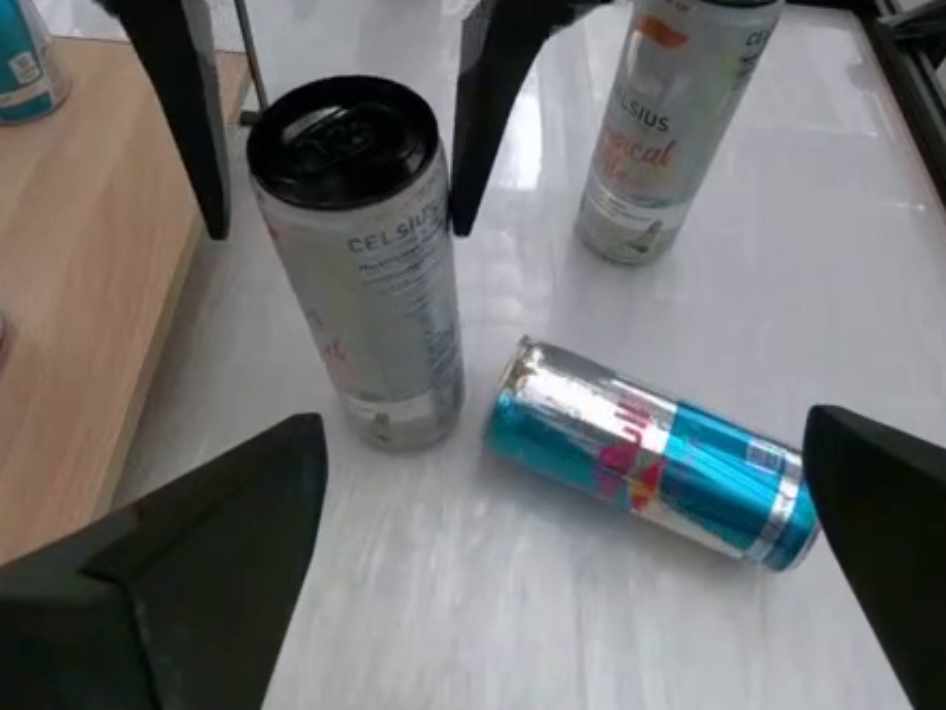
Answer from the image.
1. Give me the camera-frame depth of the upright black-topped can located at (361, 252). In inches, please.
7.7 in
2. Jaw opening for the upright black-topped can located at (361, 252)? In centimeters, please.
5.1 cm
